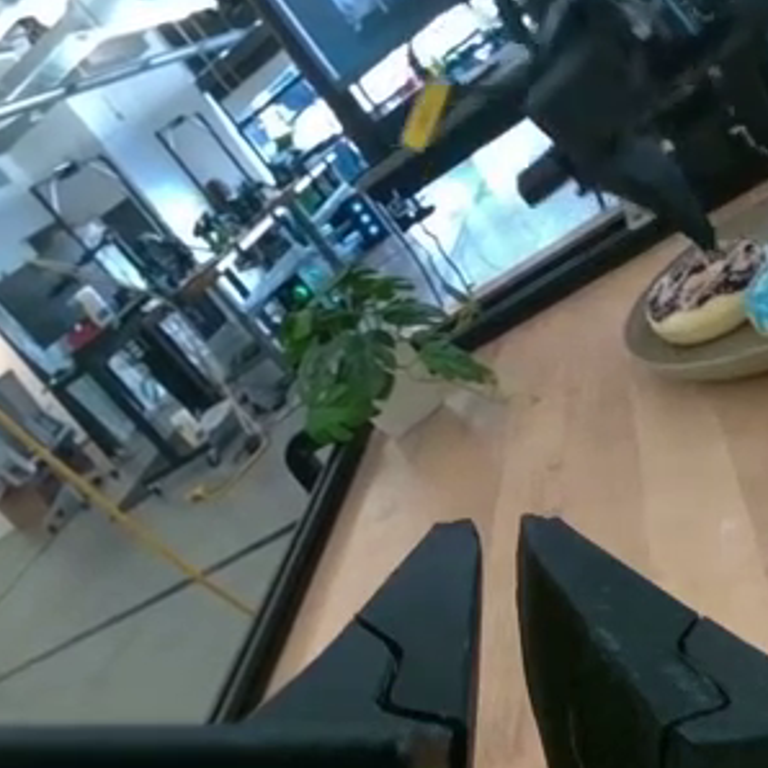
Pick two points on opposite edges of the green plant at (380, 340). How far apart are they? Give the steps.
Real span ≈ 12.5 cm
Edge pixels: (295, 374), (444, 316)
Apparent span = sqrt((444 - 295)^2 + (374 - 316)^2) = 160 px
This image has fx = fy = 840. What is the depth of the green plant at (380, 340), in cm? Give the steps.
Depth = focal length * real span / apparent span = 840 * 12.5 / 160 = 65.6 cm
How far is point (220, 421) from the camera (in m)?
3.841
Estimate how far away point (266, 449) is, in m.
3.575
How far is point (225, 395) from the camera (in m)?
3.824
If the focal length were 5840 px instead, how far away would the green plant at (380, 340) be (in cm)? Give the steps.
Depth = focal length * real span / apparent span = 5840 * 12.5 / 160 = 456.2 cm
